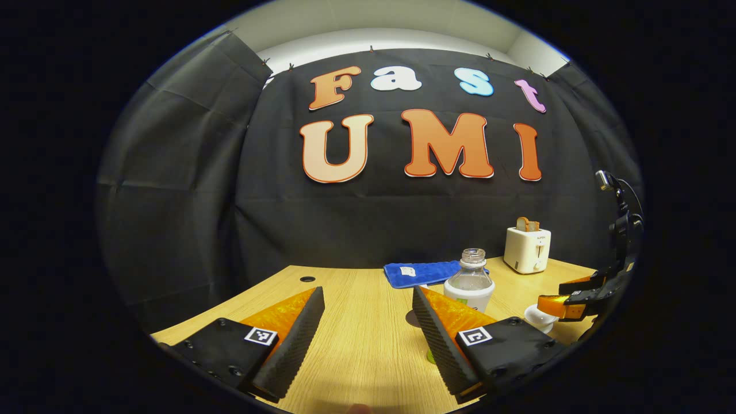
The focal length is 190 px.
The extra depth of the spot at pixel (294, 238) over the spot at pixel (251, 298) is 297 mm.
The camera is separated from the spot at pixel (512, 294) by 297 mm.
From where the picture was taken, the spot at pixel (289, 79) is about 678 mm away.
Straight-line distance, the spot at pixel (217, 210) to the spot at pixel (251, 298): 461 mm.
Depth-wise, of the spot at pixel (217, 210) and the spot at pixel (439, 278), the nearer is the spot at pixel (439, 278).
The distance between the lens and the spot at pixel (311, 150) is 634 mm.
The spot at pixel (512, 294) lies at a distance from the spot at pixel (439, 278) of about 233 mm.
